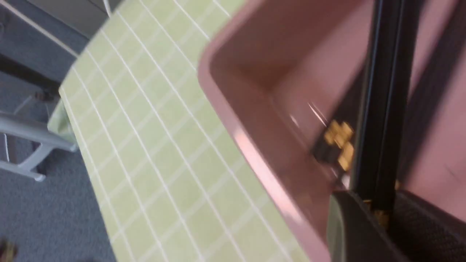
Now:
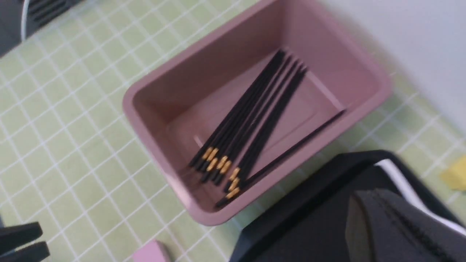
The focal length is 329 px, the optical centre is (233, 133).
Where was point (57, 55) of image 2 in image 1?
[141, 25]
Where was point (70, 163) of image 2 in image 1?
[162, 154]
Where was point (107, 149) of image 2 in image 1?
[199, 134]
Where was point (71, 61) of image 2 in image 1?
[154, 30]
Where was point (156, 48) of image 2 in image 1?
out of view
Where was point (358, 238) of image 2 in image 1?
on the gripper
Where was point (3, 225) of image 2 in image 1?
[105, 228]
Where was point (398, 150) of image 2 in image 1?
out of view
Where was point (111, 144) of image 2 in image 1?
[204, 127]
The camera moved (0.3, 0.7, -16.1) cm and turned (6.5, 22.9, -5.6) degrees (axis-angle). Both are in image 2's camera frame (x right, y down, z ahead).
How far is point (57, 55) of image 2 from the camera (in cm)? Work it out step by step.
In image 1: (141, 25)
Lens distortion: small
Corrected for the turn = (141, 25) rotated by (-6.5, -22.9, 5.6) degrees = (-9, 30)
Parallax in x = -9 - 57 = -66 px
Pixels from centre = -9 - 233 = -242 px
Depth = (focal length · move right - pixels from centre · move ahead) / parallax = (329 · 0.3 - (-242) · (-16.1)) / (-66) = (98.7 - 3896.2) / (-66) = -3797.5 / (-66) = 57.5 cm
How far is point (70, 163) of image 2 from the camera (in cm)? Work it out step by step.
In image 1: (162, 154)
Lens distortion: small
Corrected for the turn = (162, 154) rotated by (-6.5, -22.9, 5.6) degrees = (-5, 184)
Parallax in x = -5 - 70 = -75 px
Pixels from centre = -5 - 233 = -238 px
Depth = (focal length · move right - pixels from centre · move ahead) / parallax = (329 · 0.3 - (-238) · (-16.1)) / (-75) = (98.7 - 3831.8) / (-75) = -3733.1 / (-75) = 49.8 cm
